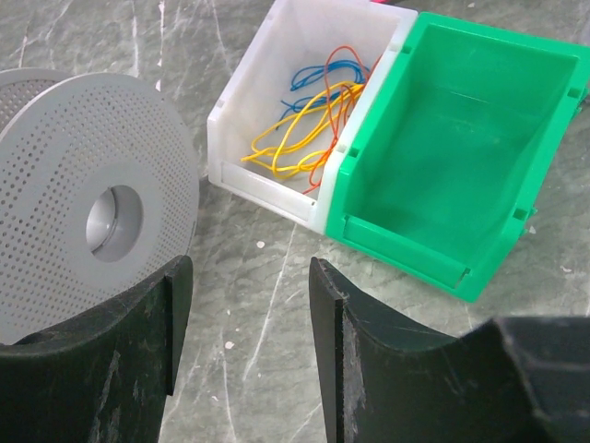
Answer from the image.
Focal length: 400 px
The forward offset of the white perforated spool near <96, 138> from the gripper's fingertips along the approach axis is 104 mm.
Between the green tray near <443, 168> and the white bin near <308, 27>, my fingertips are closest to the green tray.
